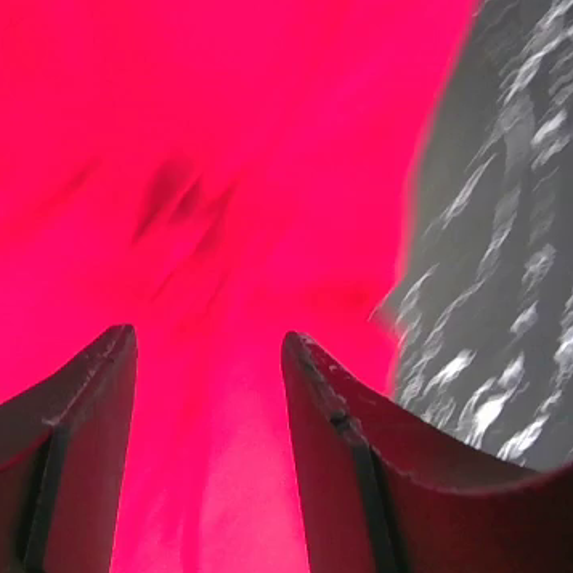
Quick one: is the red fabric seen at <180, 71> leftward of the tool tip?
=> yes
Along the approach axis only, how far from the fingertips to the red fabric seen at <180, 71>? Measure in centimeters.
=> 11.8 centimeters
